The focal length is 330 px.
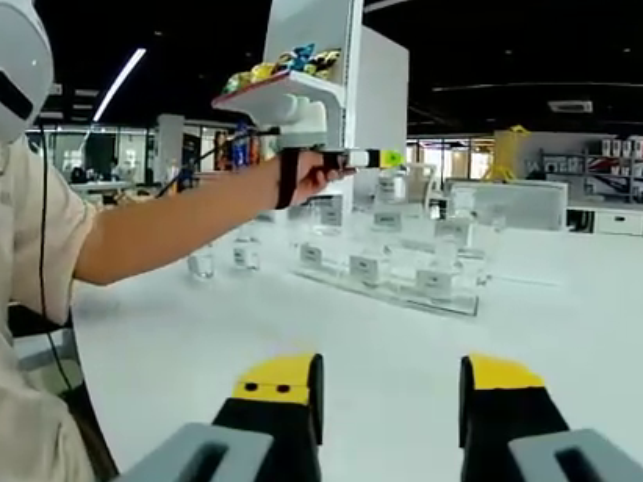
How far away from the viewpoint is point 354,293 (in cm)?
48.4

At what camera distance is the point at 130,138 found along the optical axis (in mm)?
5370

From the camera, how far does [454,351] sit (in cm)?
30.2

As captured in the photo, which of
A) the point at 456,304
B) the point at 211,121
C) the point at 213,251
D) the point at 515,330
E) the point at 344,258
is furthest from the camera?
the point at 211,121

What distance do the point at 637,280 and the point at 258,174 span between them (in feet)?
2.16

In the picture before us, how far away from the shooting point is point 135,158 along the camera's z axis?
18.020 feet

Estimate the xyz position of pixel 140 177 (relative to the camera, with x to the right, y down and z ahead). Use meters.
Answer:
(-3.599, -1.065, 5.638)

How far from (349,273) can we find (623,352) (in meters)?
0.39

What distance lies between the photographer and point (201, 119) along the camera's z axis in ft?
19.41

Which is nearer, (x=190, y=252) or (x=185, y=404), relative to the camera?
(x=185, y=404)

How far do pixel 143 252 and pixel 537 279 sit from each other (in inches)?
23.63

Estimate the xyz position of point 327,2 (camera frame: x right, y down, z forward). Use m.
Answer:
(-0.030, -1.131, 1.286)

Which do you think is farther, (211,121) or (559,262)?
(211,121)

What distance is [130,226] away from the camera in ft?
1.14

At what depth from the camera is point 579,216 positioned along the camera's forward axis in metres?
1.99

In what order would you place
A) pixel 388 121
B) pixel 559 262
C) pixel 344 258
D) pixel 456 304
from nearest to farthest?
pixel 456 304 < pixel 344 258 < pixel 559 262 < pixel 388 121

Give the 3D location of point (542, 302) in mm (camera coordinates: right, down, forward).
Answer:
(303, 98, 384)

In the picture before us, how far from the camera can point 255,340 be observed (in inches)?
13.50

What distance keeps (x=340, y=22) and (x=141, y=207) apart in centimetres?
131.4

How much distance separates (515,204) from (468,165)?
4054mm

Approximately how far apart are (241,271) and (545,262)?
0.61 m

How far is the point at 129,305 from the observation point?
398 mm

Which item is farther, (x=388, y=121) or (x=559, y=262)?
(x=388, y=121)
